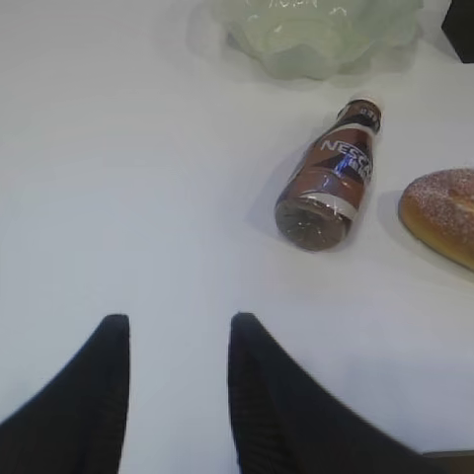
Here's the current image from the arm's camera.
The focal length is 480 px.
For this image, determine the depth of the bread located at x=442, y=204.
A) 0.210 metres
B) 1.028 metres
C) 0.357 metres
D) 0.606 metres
C
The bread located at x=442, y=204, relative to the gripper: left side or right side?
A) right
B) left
A
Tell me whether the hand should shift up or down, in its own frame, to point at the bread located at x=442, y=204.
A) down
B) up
A
